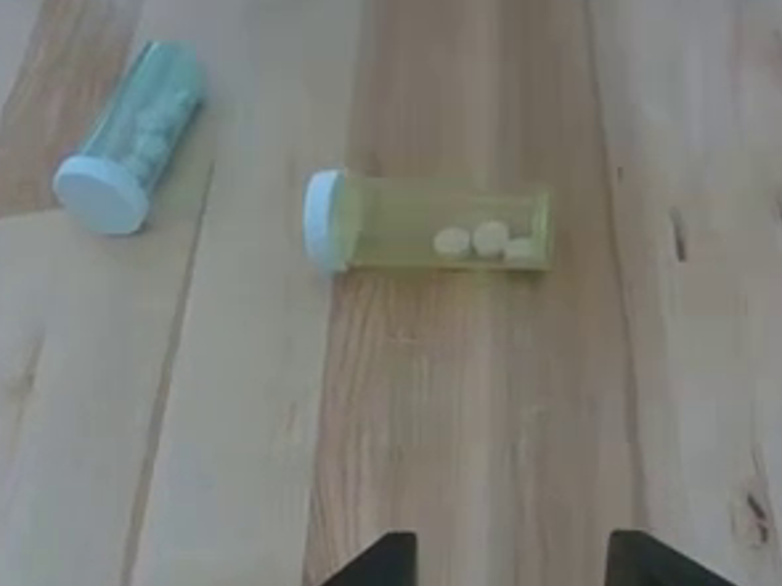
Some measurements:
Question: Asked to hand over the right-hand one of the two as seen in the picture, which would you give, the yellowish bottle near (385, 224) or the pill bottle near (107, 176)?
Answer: The yellowish bottle.

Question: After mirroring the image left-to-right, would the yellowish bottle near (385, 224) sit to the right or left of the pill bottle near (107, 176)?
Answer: Left.

